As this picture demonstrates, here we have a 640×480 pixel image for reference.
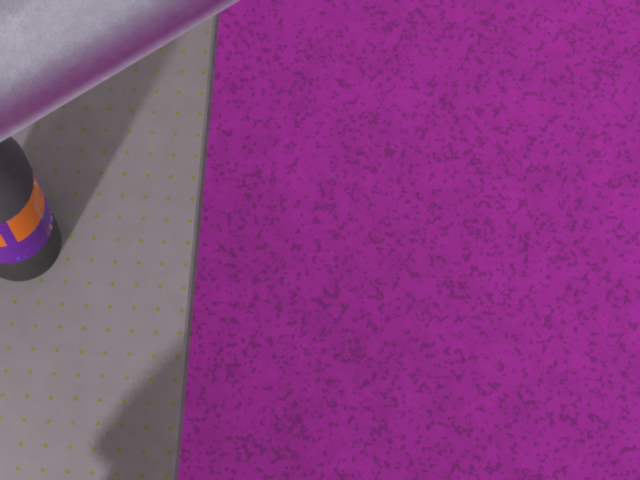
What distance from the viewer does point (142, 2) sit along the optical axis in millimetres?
404

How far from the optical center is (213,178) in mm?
2014

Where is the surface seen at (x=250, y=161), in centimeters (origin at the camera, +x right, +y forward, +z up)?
(-9.2, 202.2, 10.3)

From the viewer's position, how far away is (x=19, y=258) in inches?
42.36

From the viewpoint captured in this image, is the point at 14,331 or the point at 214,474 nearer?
the point at 14,331

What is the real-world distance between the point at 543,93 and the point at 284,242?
1.326 ft

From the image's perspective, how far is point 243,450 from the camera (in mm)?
1890

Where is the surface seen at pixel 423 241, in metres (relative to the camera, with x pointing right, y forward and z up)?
(0.134, 1.982, -0.002)

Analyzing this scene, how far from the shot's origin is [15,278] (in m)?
1.113

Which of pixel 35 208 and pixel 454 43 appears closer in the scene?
pixel 35 208

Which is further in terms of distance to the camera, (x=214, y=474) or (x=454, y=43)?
(x=454, y=43)

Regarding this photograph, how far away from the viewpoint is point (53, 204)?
1.139 meters

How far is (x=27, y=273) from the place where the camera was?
3.630 ft

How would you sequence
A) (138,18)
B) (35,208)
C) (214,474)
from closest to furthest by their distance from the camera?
1. (138,18)
2. (35,208)
3. (214,474)

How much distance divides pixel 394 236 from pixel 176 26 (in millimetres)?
1573

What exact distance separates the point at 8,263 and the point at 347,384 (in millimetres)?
889

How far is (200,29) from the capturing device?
118.9 centimetres

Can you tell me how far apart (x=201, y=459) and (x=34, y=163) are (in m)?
0.808

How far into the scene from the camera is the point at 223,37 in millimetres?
2084

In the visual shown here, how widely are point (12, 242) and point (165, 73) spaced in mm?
204

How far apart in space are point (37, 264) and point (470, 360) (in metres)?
0.925

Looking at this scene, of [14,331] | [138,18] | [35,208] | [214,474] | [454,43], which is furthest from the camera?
[454,43]

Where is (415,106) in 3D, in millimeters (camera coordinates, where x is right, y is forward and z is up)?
(127, 2048, 178)
